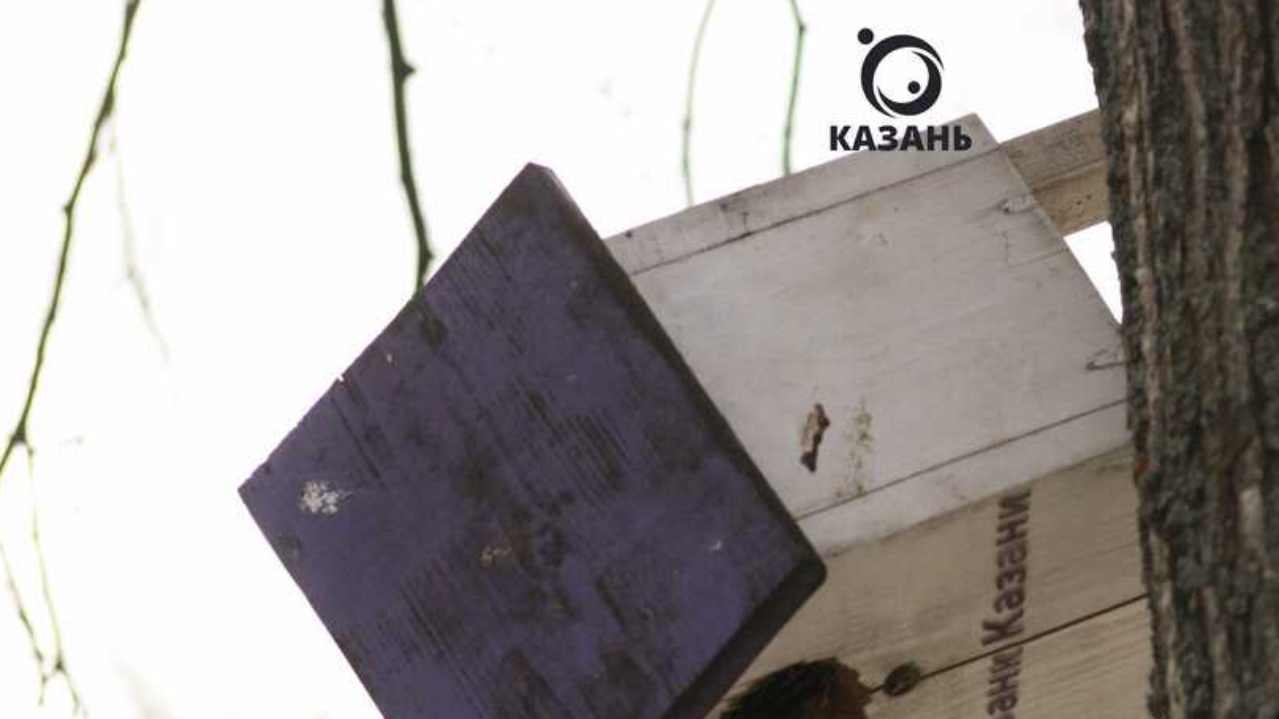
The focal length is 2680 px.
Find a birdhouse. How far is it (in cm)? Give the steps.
Location: (728, 531)
Opposite edges: (356, 667), (1116, 379)
Size in the image = sqrt((1116 - 356)^2 + (667 - 379)^2) = 813 px
True size: about 28.3 cm
Distance = focal length * true size / size in the image = 2680 * 28.3 / 813 = 93.3 cm
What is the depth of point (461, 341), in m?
0.943
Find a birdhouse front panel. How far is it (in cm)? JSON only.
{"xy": [918, 678], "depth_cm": 98.8}
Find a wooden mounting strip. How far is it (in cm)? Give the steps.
Location: (1064, 171)
Opposite edges: (1047, 127), (1088, 227)
Size in the image = sqrt((1088 - 1047)^2 + (227 - 127)^2) = 108 px
True size: about 3.9 cm
Distance = focal length * true size / size in the image = 2680 * 3.9 / 108 = 96.8 cm
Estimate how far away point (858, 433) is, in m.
0.914
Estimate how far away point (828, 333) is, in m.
0.933
